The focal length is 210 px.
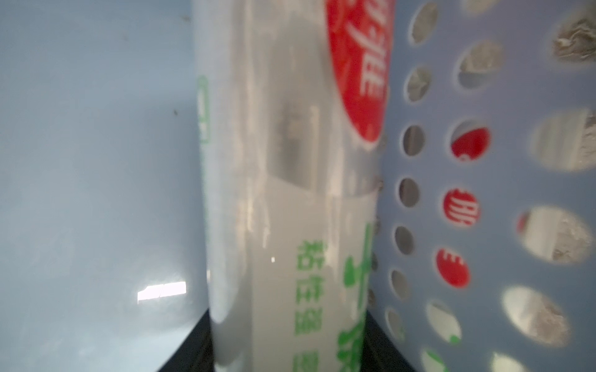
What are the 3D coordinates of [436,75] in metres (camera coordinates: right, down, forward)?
(0.043, -0.030, 0.061)

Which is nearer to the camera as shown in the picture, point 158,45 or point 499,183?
point 499,183

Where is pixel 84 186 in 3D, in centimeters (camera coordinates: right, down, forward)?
(-7.6, 0.1, 7.8)

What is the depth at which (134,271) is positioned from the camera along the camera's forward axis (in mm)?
88

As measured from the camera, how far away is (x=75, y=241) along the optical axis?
0.080 meters

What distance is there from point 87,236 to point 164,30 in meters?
0.079

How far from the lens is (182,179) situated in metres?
0.087

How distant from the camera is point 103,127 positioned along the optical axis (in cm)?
7.7

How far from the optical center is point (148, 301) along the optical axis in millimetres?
92

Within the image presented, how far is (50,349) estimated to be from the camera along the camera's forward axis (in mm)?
83

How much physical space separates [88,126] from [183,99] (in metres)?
0.034

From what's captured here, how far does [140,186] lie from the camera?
3.27 inches

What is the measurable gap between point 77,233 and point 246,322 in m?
0.074

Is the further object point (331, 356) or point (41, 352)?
point (41, 352)

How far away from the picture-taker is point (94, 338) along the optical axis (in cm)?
8.8

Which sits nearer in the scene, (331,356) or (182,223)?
(331,356)

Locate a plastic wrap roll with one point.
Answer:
[291,193]

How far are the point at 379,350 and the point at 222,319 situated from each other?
47 millimetres
